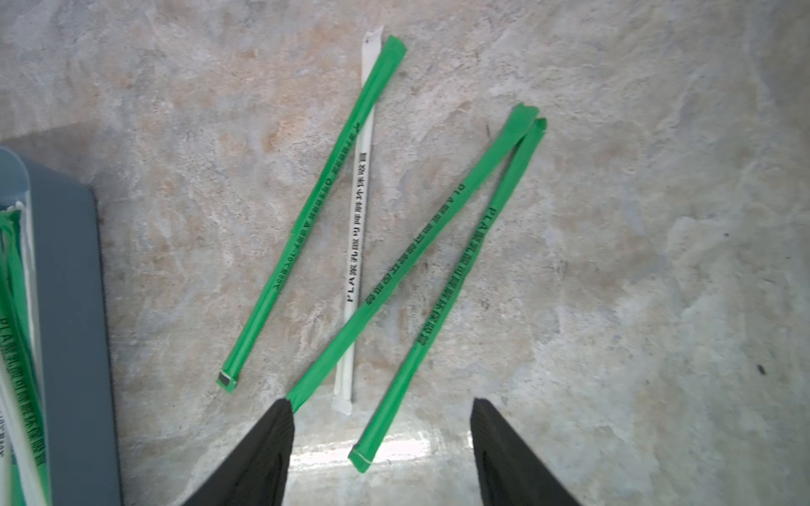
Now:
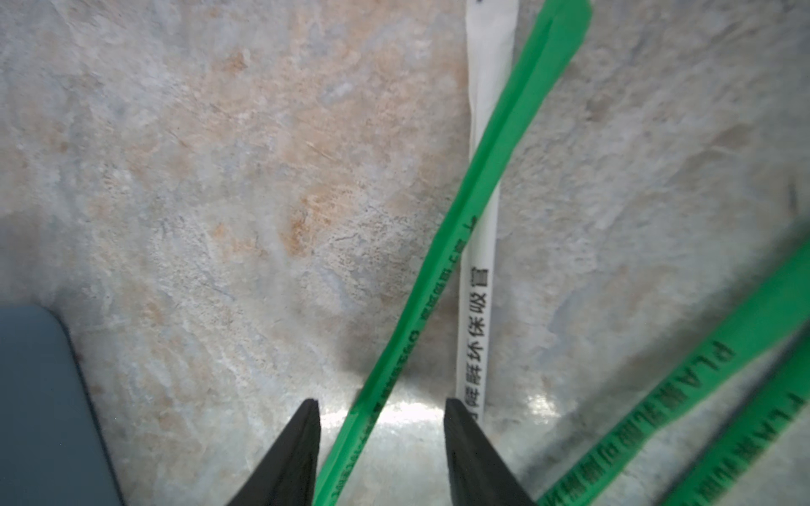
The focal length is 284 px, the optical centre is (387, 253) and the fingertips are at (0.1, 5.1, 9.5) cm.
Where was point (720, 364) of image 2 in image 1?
[460, 192]
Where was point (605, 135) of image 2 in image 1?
[418, 101]
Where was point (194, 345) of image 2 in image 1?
[193, 207]
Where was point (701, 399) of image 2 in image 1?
[458, 212]
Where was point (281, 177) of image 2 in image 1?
[266, 110]
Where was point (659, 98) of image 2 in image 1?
[438, 88]
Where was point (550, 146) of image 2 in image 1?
[396, 104]
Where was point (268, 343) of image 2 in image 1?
[244, 203]
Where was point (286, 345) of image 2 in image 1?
[256, 204]
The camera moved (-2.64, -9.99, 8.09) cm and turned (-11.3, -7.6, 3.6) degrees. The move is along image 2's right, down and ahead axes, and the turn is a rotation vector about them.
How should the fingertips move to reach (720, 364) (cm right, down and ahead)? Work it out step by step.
Match in image 1: (460, 192)
Lens distortion: small
Corrected for the turn = (460, 192) rotated by (11.3, 7.6, -3.6) degrees = (502, 119)
Parallax in y = 119 - 364 = -245 px
Pixels from centre = 119 - 253 = -134 px
Depth = (focal length * move down - pixels from centre * move ahead) / parallax = (284 * (-9.99) - (-134) * 8.09) / (-245) = (-2837.16 - (-1084.06)) / (-245) = -1753.1 / (-245) = 7.2 cm
Right of the camera: about 8.5 cm
Down from the camera: about 2.6 cm
From the fingertips = (right, down, depth) - fingertips = (8.5, 2.6, 7.2) - (0.1, 5.1, 9.5) = (8.4, -2.5, -2.3) cm
Is that point where the fingertips would close? no
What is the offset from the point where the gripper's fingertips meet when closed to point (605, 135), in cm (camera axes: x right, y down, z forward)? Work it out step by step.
Match in image 1: (418, 101)
Lens distortion: small
Corrected for the turn = (418, 101) rotated by (11.3, 7.6, -3.6) degrees = (451, 11)
Parallax in x = 451 - 605 = -154 px
Pixels from centre = 451 - 387 = 64 px
Depth = (focal length * move right - pixels from centre * move ahead) / parallax = (284 * (-2.64) - 64 * 8.09) / (-154) = (-749.76 - 517.76) / (-154) = -1267.52 / (-154) = 8.2 cm
Right of the camera: about 6.4 cm
Down from the camera: about -3.2 cm
From the fingertips = (right, down, depth) - fingertips = (6.4, -3.2, 8.2) - (0.1, 5.1, 9.5) = (6.3, -8.3, -1.3) cm
Is that point where the fingertips would close? no
